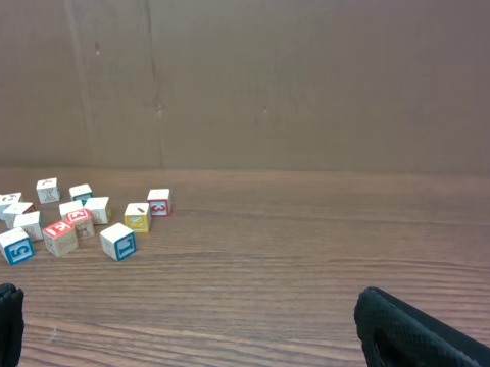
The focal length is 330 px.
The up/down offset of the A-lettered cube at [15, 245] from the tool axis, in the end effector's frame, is 16.5cm down.
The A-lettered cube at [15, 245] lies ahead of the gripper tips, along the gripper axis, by 26.0cm.
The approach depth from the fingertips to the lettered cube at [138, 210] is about 32.0cm.
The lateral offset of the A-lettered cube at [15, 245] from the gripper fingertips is 22.4cm left.
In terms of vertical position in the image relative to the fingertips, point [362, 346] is further down.
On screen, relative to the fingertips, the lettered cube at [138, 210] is higher.
